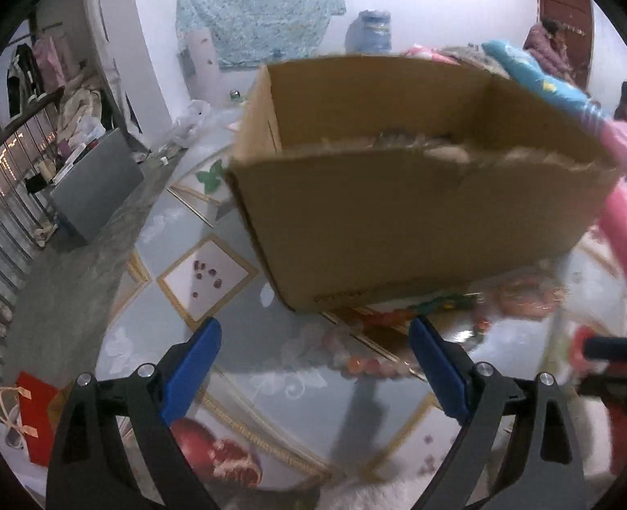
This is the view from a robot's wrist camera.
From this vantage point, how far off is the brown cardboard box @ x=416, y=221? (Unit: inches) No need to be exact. Looks like 4 in.
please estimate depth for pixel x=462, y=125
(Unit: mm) The depth is 281 mm.
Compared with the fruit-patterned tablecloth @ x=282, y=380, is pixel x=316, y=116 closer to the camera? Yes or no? no
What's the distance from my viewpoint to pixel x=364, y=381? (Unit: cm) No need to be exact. Around 13 cm.
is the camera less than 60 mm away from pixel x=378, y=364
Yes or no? no
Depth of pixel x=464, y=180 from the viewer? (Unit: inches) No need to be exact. I'd estimate 3 in.
